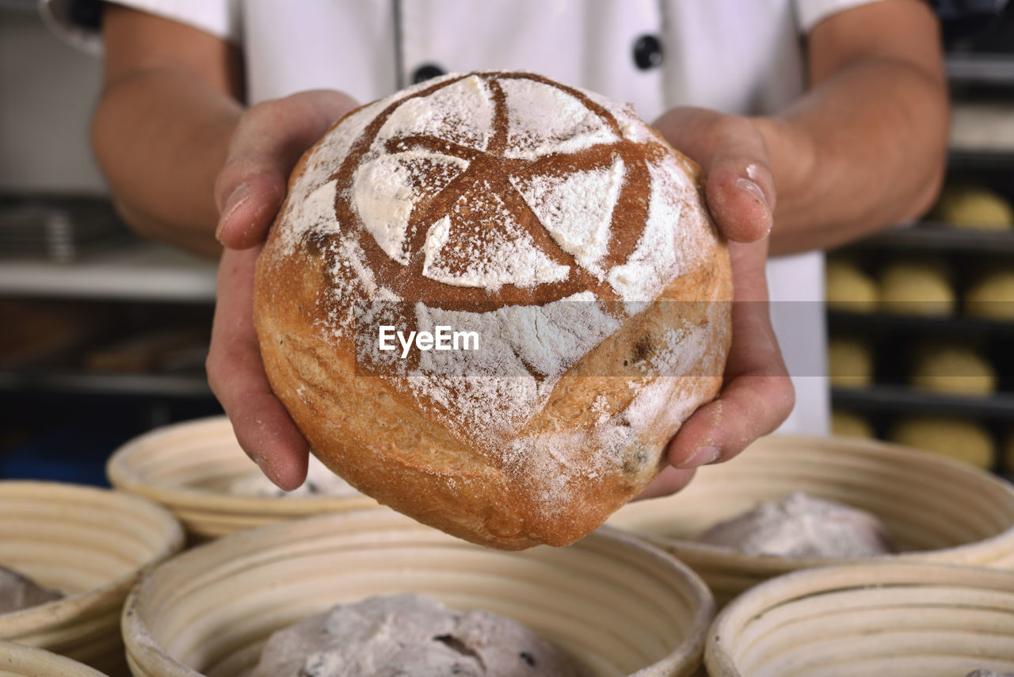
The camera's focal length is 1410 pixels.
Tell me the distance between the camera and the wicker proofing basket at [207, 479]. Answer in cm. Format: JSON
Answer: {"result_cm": 85.5}
